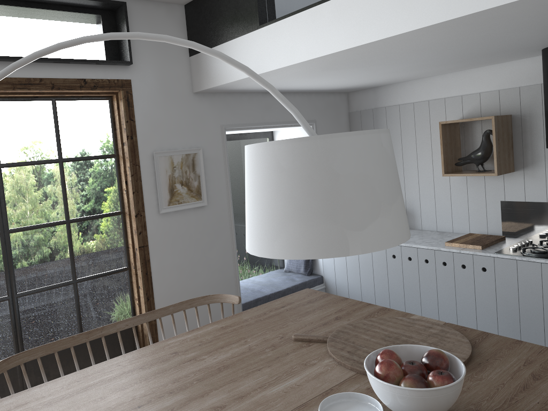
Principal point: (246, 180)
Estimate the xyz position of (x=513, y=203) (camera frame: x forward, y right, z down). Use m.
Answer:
(3.78, 2.13, 0.18)

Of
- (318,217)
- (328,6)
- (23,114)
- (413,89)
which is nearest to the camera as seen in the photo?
(318,217)

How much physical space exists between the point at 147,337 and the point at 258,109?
211 centimetres

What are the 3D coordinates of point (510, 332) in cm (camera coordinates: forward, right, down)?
(335, 188, 108)

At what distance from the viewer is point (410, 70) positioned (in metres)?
3.67

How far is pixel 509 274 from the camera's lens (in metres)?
3.32

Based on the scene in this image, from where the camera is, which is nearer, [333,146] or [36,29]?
[333,146]

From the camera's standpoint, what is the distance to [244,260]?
488 centimetres

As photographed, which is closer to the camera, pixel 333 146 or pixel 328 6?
pixel 333 146

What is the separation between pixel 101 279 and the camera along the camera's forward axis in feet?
11.5

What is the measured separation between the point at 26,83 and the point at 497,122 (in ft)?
11.0

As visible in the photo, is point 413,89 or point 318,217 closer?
point 318,217

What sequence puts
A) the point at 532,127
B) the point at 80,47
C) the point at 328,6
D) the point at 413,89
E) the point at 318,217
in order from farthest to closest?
the point at 413,89, the point at 532,127, the point at 80,47, the point at 328,6, the point at 318,217

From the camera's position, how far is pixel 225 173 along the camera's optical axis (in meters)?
4.00

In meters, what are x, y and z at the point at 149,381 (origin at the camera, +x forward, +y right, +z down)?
(1.95, -0.40, 0.83)

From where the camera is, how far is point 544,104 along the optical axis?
10.7 ft

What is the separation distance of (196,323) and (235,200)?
4.61 ft

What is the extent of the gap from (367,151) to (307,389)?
1.06m

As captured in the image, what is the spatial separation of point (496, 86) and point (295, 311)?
2562mm

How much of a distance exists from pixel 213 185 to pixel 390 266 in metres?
1.69

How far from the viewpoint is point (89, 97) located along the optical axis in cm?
343

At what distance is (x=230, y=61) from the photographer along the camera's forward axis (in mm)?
1295

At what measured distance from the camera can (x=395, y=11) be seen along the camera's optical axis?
7.54ft
